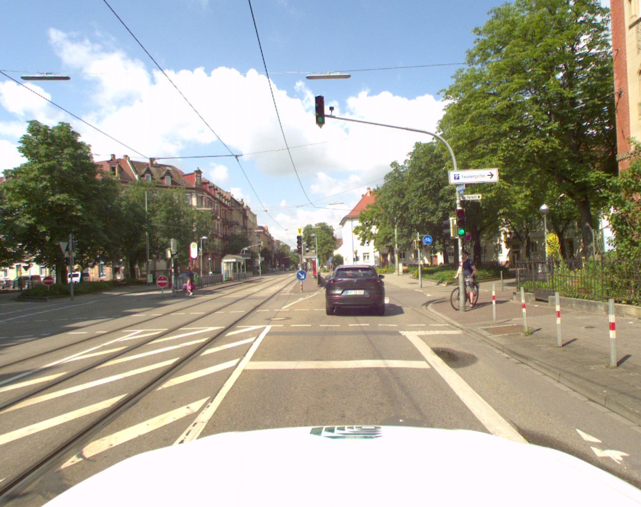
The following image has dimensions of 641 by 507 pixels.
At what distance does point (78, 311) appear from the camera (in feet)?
63.1

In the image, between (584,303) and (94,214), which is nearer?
(584,303)

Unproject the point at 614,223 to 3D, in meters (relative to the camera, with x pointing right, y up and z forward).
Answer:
(6.93, 0.69, 9.98)

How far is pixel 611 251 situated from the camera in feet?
32.9

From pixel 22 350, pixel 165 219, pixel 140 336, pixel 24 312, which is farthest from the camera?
pixel 165 219

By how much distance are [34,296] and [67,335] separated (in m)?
24.5

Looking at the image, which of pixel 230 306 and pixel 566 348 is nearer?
pixel 566 348

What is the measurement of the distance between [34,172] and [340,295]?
3125 centimetres

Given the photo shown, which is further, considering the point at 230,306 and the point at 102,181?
the point at 102,181

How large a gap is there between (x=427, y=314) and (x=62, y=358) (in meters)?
9.20

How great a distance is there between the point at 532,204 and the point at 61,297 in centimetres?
3779

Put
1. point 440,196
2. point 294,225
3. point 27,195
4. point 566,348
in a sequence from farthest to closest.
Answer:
point 27,195 → point 440,196 → point 294,225 → point 566,348

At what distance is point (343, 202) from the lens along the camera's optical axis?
4808 centimetres

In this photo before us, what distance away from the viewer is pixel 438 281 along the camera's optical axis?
29936mm

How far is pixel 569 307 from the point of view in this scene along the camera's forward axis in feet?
36.4

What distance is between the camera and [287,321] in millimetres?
11641

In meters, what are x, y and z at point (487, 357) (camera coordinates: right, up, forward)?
(2.72, -1.65, 6.93)

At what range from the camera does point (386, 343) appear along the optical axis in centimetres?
816

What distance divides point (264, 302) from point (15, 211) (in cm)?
2854

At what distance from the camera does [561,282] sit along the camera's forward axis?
12133 mm

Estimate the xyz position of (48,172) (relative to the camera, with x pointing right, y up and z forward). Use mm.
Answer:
(-21474, 6312, 35758)

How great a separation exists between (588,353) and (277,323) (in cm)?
719

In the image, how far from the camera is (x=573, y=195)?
21.3 meters
